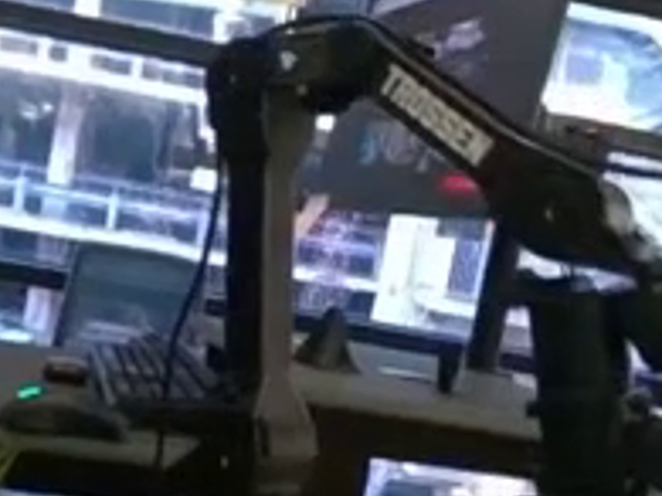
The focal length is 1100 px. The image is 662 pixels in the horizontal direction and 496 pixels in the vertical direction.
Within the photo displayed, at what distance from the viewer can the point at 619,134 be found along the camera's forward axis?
12.513ft

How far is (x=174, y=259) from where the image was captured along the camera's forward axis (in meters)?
3.587

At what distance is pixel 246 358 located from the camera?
764 millimetres

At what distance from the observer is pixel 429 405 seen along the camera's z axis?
114.6cm

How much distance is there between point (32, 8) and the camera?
11.730 feet

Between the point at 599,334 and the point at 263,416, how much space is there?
23.9 centimetres

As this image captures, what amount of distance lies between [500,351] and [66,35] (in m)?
2.448

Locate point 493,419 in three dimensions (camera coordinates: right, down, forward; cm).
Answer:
(17.1, 18.2, 116.0)

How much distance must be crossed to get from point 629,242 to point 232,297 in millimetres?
278

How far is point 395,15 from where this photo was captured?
62.88 inches

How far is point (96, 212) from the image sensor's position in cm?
357.2

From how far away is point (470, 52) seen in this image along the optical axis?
1.358 m

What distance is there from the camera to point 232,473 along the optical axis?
74.9cm

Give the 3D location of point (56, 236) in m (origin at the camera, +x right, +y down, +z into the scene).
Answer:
(-0.892, -0.034, 3.564)

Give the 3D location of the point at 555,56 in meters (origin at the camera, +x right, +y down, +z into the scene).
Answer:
(0.234, -0.198, 1.194)
